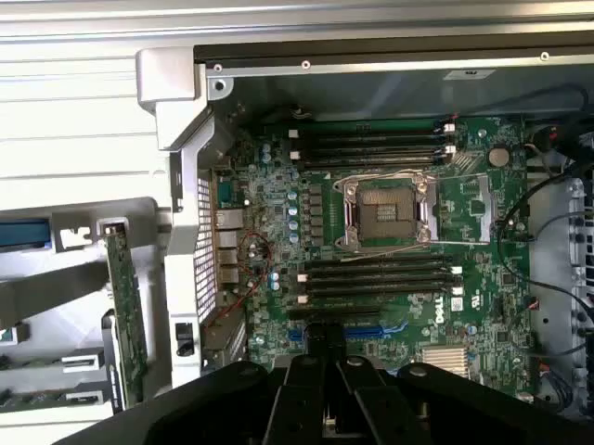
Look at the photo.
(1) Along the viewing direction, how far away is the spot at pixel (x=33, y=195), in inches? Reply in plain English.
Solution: Judging by eye, the spot at pixel (x=33, y=195) is 14.7 inches from the camera.
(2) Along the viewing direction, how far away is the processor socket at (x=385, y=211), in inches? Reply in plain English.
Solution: Judging by eye, the processor socket at (x=385, y=211) is 14.1 inches from the camera.
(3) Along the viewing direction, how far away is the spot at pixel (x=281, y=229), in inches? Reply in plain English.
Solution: Judging by eye, the spot at pixel (x=281, y=229) is 14.1 inches from the camera.
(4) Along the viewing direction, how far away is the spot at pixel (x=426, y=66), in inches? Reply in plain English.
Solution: Judging by eye, the spot at pixel (x=426, y=66) is 8.3 inches from the camera.
